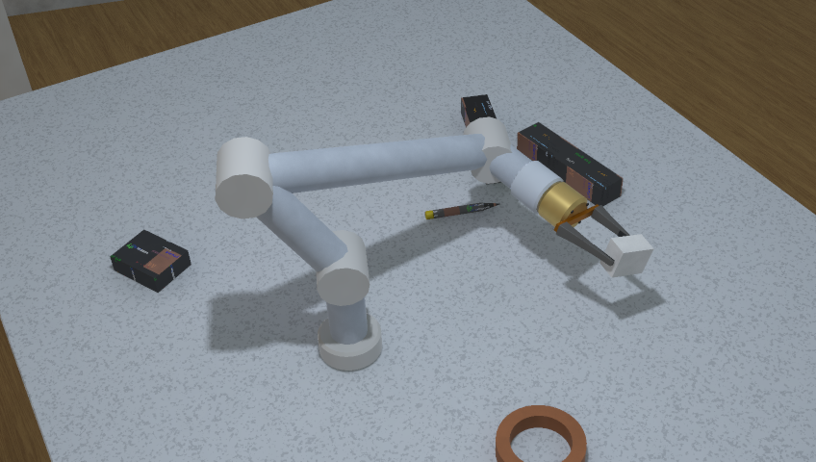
Q1. What's the z-distance of the box @ [570, 164] from the camera? A rough figure will do.
A1. 1.6 meters

Q2. Who's farther from the camera here, the block @ [627, 255] or the marker @ [458, 210]?
A2. The marker

Q3. Camera-to-surface at [6, 344] range? A rough figure will do.
A3. 2.6 meters

